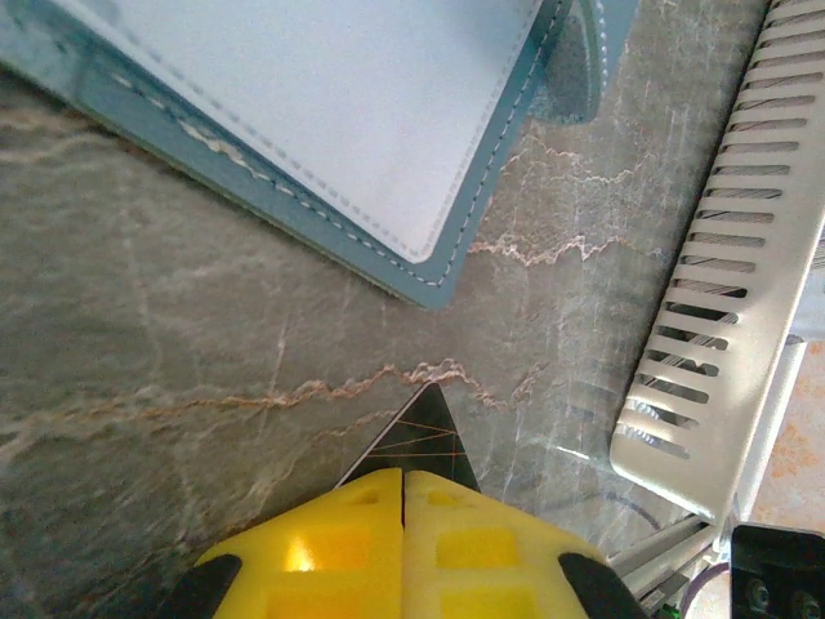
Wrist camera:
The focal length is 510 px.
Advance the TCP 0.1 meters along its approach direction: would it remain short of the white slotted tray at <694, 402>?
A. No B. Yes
A.
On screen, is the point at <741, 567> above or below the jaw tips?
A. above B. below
B.
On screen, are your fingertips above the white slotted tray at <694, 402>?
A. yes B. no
B.
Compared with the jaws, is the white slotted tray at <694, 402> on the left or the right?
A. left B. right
B.
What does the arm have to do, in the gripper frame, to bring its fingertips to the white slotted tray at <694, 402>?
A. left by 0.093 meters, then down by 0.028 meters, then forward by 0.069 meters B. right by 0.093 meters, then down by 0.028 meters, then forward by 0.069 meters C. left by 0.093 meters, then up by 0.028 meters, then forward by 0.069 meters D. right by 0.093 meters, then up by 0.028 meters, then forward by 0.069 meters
B.
